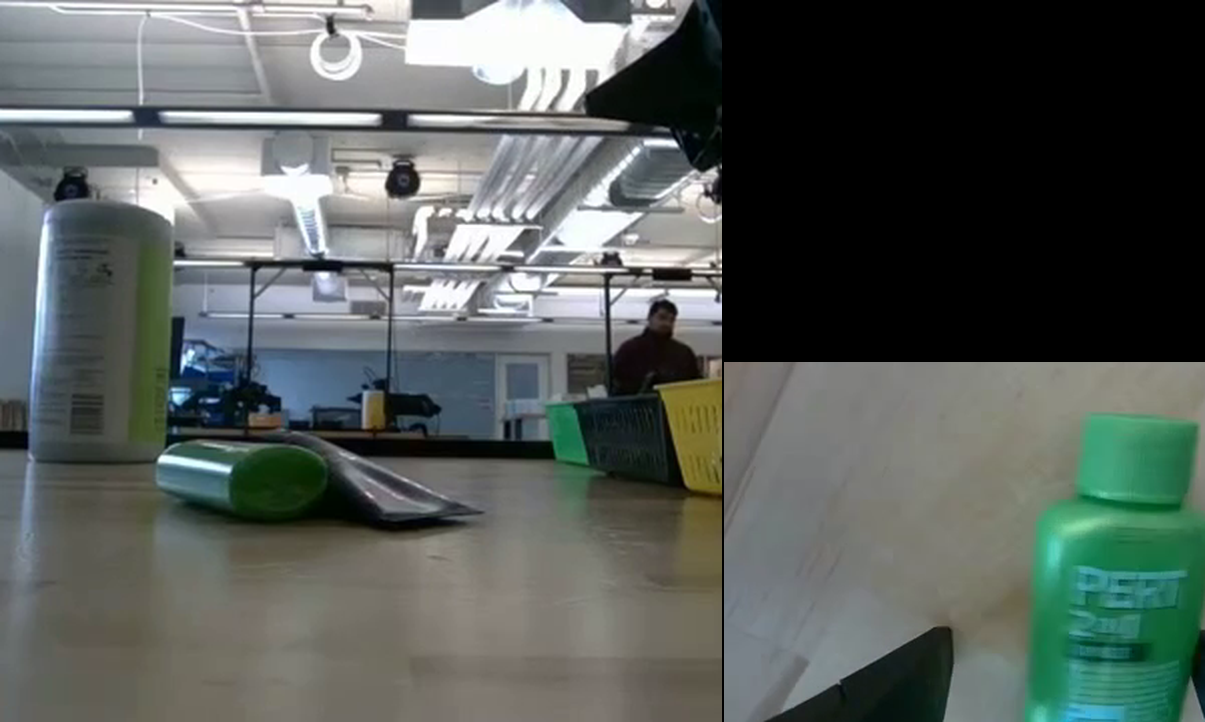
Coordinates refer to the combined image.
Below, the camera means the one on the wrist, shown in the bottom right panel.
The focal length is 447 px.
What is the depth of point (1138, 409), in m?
0.102
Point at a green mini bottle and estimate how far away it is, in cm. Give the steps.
Pixel: (1122, 626)
Edges: (1032, 614), (1200, 623)
Span in the image = sqrt((1200 - 1032)^2 + (623 - 614)^2) = 168 px
Actual span ≈ 3.6 cm
Distance from the camera = focal length * actual span / span in the image = 447 * 3.6 / 168 = 9.6 cm
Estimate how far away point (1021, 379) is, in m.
0.094
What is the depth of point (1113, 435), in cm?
8.6
